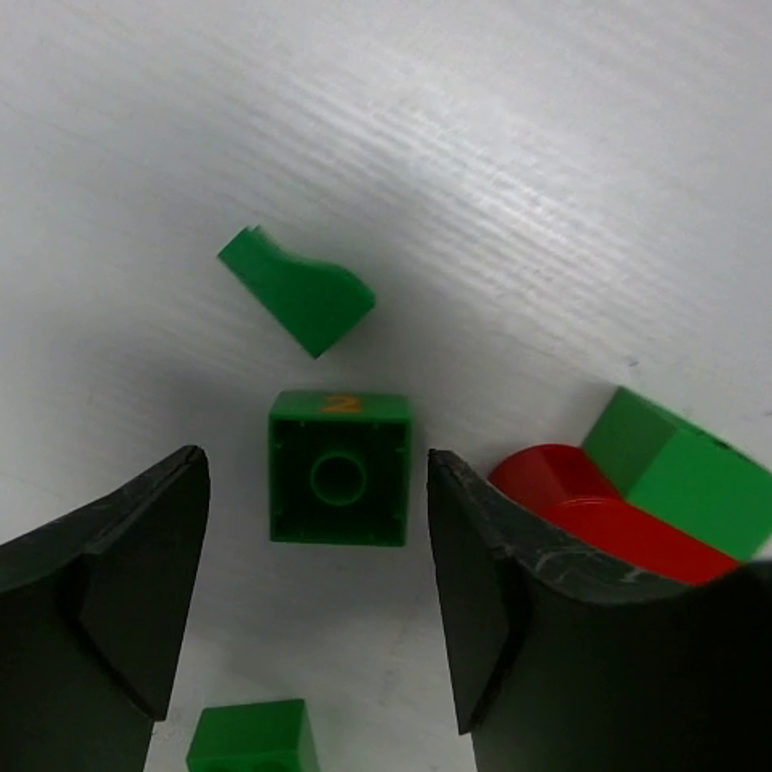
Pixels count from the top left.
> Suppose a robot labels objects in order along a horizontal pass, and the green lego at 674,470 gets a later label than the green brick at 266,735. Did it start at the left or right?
left
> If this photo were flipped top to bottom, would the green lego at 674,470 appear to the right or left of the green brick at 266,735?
right
